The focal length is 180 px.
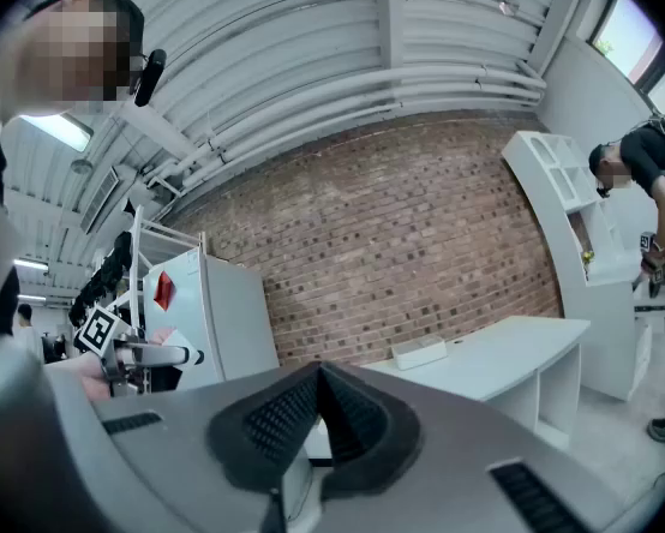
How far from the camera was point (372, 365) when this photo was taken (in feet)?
3.27

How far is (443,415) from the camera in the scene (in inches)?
2.08

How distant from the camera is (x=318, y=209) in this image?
1.27 metres

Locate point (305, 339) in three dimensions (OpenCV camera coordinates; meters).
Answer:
(-0.175, 0.477, 1.127)

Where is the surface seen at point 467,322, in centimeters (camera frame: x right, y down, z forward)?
(85.1, 34.5, 96.6)

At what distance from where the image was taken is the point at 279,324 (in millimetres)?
1174

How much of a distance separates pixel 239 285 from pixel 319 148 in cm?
126.8

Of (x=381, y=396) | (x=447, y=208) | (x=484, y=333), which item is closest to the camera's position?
(x=381, y=396)

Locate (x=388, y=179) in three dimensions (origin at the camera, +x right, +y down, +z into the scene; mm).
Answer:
(407, -632, 1220)

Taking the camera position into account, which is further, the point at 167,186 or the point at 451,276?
the point at 167,186

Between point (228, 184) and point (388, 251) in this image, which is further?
point (228, 184)

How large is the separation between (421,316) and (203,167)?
206.8cm

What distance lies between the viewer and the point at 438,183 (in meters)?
1.15

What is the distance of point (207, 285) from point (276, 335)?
0.65m

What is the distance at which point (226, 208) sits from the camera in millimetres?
1449

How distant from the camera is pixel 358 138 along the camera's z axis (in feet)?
4.39

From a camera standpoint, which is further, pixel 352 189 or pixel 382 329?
pixel 352 189

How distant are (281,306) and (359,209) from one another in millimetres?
859

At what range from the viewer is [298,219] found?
128.6 cm

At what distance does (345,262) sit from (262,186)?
38.34 inches

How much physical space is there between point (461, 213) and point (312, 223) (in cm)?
104.9

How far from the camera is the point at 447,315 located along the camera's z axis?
1.00m

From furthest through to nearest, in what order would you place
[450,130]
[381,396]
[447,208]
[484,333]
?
[450,130], [447,208], [484,333], [381,396]
